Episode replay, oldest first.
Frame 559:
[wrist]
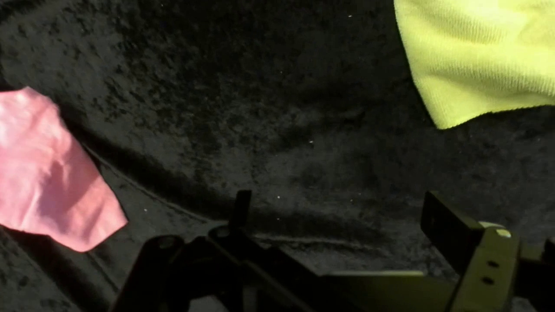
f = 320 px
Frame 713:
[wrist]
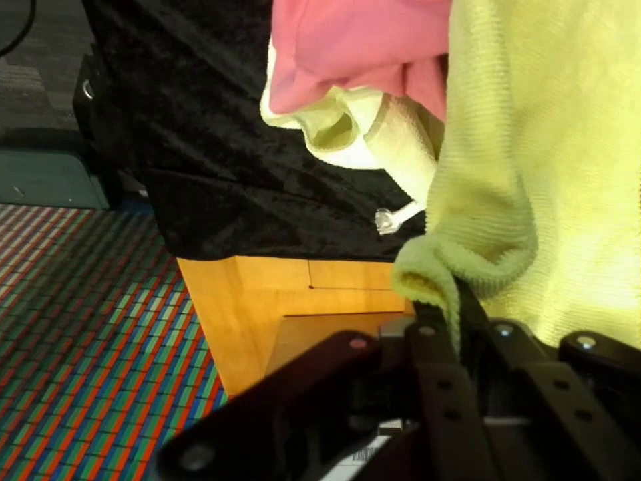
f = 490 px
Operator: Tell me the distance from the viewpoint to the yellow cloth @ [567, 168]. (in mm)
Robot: 164 millimeters
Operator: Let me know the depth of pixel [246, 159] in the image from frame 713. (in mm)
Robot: 433 millimeters
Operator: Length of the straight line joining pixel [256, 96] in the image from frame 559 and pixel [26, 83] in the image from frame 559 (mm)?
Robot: 227 millimeters
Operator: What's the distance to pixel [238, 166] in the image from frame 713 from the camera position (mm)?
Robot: 439 millimeters
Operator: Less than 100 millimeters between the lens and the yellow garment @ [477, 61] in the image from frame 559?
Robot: Nope
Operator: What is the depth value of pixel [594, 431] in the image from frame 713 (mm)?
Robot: 80 millimeters
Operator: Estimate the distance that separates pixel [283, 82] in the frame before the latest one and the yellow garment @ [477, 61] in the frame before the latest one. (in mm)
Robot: 141 millimeters
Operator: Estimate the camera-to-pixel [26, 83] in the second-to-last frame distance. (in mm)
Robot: 306 millimeters
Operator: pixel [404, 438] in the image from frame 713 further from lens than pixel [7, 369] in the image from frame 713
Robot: Nope
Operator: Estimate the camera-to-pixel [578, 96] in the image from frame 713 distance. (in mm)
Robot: 161 millimeters
